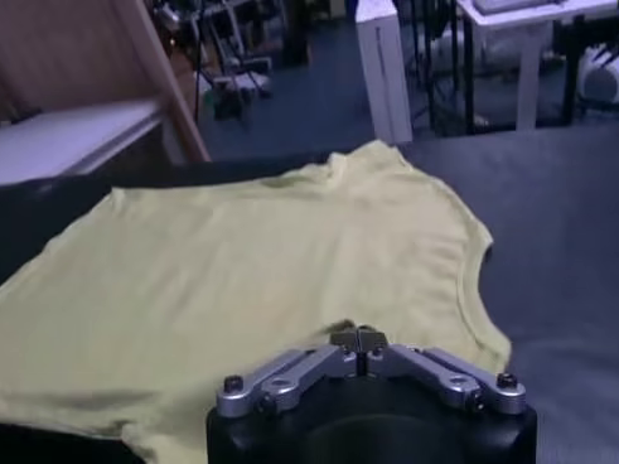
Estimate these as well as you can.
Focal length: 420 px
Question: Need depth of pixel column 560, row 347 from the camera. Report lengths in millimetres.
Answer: 293

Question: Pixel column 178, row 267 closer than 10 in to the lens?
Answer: No.

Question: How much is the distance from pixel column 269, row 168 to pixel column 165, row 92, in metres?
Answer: 0.852

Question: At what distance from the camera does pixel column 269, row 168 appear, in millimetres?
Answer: 673

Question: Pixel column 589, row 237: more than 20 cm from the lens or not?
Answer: Yes.

